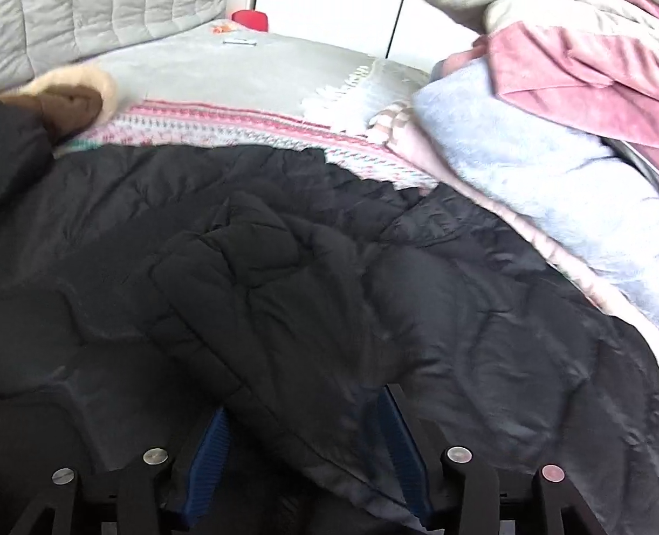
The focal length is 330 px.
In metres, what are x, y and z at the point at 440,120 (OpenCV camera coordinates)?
(0.113, -0.151, 0.303)

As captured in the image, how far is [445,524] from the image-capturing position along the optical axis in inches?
2.23

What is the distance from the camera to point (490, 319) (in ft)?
0.608

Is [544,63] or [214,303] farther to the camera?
[544,63]

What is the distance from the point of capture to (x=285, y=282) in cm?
17.6

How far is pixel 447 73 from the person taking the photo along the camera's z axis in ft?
0.989

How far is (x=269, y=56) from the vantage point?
2.303 feet

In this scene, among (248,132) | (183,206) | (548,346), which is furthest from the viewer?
(248,132)

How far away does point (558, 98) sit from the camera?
23.4cm

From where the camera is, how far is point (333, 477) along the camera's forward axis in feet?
0.377

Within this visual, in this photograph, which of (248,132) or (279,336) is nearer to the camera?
(279,336)

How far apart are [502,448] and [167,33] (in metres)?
1.244

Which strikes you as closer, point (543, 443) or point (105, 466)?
point (105, 466)

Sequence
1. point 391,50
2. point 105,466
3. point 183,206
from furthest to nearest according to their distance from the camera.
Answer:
point 391,50 > point 183,206 > point 105,466

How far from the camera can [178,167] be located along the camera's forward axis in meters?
0.254

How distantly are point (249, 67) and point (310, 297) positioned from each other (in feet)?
2.099

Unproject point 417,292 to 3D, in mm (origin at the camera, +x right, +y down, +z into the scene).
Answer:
(51, 14, 188)

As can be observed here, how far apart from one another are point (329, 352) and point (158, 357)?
8.2 centimetres

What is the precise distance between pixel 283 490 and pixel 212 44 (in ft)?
3.380

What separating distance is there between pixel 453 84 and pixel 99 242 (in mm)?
334

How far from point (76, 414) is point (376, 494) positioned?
0.445 ft

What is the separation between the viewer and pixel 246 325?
15.4 cm

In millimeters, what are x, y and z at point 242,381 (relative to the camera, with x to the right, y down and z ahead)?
(-37, 49, 135)
